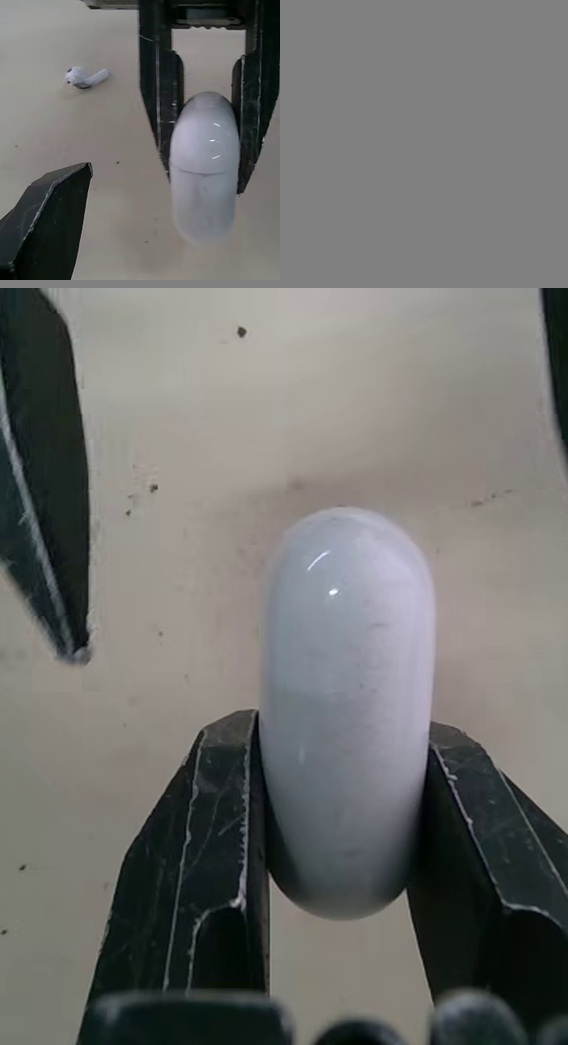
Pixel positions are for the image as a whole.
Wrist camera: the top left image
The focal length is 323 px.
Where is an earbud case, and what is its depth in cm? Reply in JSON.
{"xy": [200, 172], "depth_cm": 9.0}
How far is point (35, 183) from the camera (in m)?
0.079
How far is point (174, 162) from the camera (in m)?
0.093
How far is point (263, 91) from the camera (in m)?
0.111
